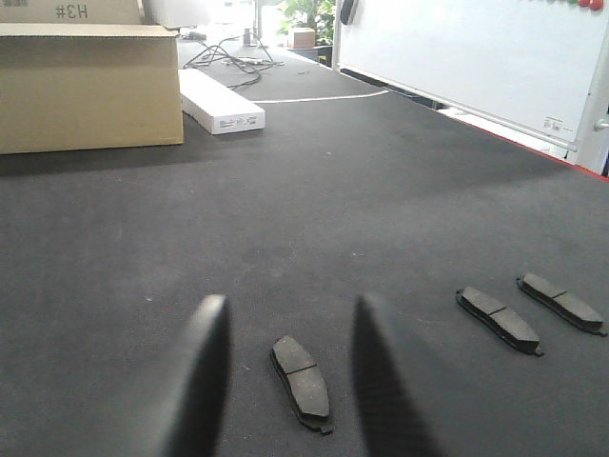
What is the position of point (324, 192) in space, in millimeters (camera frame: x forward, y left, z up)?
(840, -56, 27)

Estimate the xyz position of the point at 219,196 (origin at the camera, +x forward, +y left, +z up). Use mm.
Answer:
(807, 126, 19)

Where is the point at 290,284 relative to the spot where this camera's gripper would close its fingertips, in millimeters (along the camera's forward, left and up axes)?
(464, 3, -65)

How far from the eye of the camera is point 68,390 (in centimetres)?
42.7

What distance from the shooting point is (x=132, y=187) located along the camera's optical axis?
0.833 meters

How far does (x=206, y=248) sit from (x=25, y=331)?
23.8cm

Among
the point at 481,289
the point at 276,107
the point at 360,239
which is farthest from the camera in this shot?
the point at 276,107

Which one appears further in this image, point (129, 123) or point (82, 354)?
point (129, 123)

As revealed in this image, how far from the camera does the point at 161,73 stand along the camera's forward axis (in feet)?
3.153

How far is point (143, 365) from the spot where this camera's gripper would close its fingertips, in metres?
0.387

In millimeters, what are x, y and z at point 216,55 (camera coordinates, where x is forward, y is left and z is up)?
(2164, 350, 698)

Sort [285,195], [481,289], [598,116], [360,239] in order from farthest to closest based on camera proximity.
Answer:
[598,116] > [285,195] > [360,239] > [481,289]

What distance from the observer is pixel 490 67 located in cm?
123.2

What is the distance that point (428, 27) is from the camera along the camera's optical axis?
1434mm

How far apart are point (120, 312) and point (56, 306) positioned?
7.4 cm

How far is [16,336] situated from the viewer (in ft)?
1.599

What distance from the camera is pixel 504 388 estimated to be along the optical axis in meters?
0.448

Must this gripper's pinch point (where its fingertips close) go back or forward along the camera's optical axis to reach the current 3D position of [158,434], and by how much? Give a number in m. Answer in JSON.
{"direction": "back", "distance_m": 0.058}

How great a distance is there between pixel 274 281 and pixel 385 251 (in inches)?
6.85

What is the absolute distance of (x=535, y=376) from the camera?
46.3 cm

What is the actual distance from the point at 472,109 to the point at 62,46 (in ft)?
3.354

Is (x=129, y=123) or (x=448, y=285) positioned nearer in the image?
(x=448, y=285)

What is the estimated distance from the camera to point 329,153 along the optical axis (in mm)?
1032

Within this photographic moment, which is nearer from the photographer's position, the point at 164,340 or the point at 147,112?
the point at 164,340

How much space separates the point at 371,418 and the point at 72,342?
1.606ft

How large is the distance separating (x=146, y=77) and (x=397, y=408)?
98.2cm

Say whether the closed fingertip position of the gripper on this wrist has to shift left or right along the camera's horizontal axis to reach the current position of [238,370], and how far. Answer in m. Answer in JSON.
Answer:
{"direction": "left", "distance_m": 0.046}
